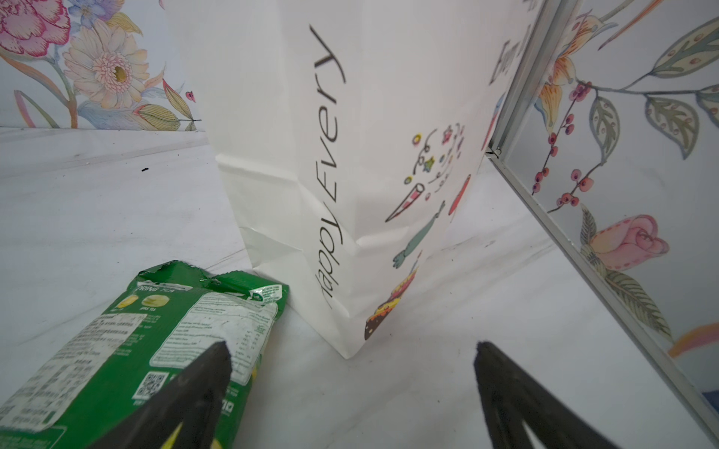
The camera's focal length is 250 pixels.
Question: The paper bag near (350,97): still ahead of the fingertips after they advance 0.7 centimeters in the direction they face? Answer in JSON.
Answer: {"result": true}

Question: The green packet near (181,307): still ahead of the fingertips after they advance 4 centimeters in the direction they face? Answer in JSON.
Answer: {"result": true}

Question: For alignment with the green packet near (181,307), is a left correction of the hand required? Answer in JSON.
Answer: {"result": true}

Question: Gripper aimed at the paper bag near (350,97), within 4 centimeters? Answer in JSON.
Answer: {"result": false}

